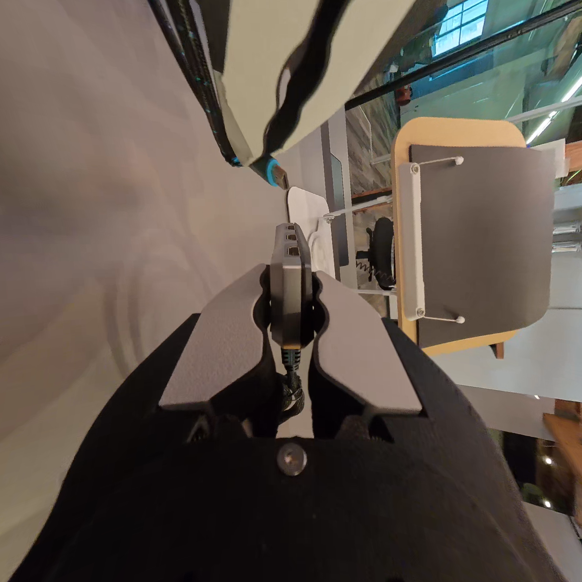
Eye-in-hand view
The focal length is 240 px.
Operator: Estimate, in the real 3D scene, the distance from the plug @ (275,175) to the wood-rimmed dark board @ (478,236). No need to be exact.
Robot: ~38cm
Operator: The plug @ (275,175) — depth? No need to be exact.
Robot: ~14cm
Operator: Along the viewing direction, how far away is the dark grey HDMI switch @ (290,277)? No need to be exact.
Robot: ~10cm
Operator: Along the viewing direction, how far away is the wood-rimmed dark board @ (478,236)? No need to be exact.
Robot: ~37cm
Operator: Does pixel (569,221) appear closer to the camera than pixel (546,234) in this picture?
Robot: Nope
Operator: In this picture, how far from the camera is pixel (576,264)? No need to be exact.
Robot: ~330cm
